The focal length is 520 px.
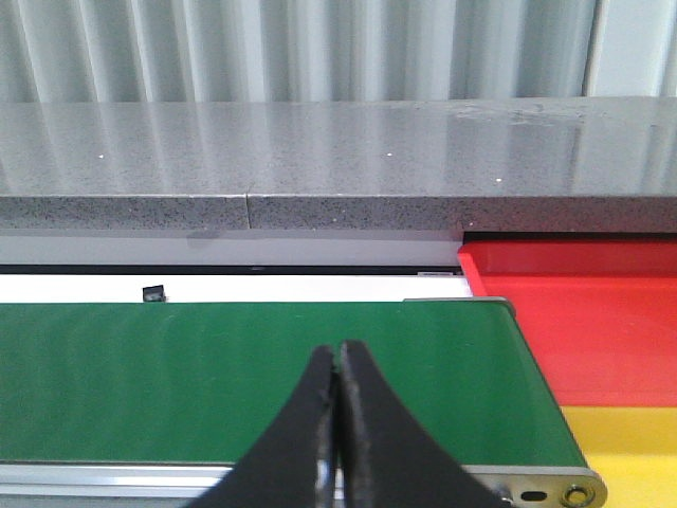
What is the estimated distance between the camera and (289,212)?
1.744 ft

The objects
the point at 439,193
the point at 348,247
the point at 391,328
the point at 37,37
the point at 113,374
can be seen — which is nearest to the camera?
the point at 113,374

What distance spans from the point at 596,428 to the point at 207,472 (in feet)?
0.773

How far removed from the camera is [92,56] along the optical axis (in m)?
0.993

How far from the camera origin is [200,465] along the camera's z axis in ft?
0.812

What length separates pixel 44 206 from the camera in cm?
54.6

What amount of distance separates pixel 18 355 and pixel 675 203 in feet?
1.825

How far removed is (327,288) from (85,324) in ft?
0.802

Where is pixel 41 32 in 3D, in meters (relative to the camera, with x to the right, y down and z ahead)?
(-0.556, -0.397, 0.998)

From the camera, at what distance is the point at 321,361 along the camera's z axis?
106 millimetres

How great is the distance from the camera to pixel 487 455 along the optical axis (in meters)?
0.247

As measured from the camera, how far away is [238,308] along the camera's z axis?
376 millimetres

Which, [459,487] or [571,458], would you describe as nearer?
[459,487]

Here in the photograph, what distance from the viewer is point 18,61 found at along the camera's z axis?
1029mm

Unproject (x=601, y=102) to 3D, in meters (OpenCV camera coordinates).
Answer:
(0.477, -0.249, 0.940)

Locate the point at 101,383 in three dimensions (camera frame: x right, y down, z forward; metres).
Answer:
(-0.136, 0.082, 0.305)

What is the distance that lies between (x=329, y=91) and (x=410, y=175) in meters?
0.526

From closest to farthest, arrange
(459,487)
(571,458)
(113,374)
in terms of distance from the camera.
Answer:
(459,487) → (571,458) → (113,374)

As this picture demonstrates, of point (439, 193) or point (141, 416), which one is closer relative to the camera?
point (141, 416)

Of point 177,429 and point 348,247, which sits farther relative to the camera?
point 348,247

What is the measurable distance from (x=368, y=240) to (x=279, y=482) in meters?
0.492

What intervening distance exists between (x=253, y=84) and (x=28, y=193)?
1.886 ft

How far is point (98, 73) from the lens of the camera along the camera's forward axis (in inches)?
39.63
